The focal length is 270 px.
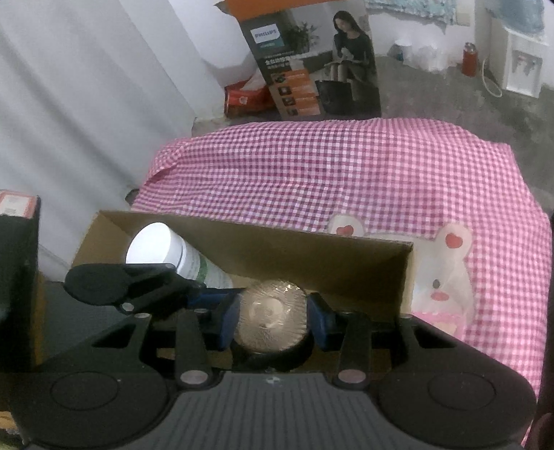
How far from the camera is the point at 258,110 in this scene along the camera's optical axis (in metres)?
1.165

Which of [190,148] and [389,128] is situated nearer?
[389,128]

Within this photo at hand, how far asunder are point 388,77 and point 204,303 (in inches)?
53.52

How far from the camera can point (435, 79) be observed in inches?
40.05

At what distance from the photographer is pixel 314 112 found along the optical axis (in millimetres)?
1036

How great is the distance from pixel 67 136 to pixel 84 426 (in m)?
1.223

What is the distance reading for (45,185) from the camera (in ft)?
2.590

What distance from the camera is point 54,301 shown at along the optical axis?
108 mm

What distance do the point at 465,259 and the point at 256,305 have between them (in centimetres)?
19.2

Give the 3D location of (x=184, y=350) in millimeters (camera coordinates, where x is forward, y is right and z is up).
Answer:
(66, -25, -34)

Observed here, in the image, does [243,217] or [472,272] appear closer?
[472,272]

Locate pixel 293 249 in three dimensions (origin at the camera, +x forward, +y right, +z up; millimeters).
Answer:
(181, 11, -16)

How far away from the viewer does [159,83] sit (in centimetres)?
111.5

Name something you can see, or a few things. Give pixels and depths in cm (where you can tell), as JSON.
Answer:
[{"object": "dark box", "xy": [11, 277]}, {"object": "green label", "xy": [203, 269], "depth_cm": 22.9}, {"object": "open cardboard box", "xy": [311, 263], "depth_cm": 18.9}, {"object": "round gold-patterned tin", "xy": [272, 317], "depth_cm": 13.3}, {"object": "pink checked cloth", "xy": [348, 168], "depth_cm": 30.5}]

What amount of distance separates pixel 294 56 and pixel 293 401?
1.009 metres

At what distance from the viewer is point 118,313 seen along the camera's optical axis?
0.128 m

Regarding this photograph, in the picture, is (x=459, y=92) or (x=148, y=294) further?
(x=459, y=92)

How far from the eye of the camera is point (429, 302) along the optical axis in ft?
0.670
